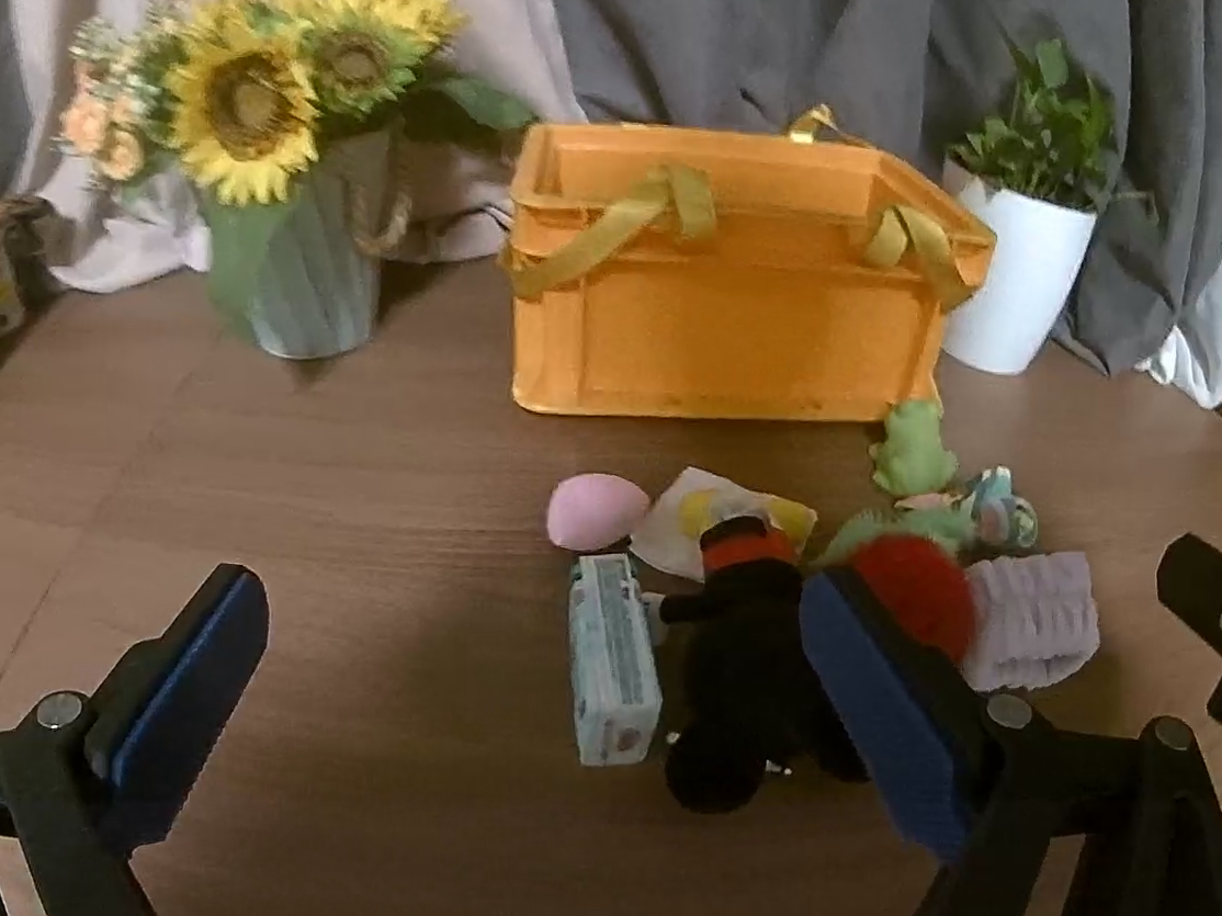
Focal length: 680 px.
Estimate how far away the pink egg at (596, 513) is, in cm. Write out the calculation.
True span ≈ 4.3 cm
Opposite edges: (550, 497), (633, 527)
Span in the image = √((633 − 550)² + (527 − 497)²) = 88 px
Depth = focal length × true span / span in the image = 680 × 4.3 / 88 = 33.2 cm
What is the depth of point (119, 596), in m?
0.294
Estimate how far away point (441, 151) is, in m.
0.556
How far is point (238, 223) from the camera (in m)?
0.341
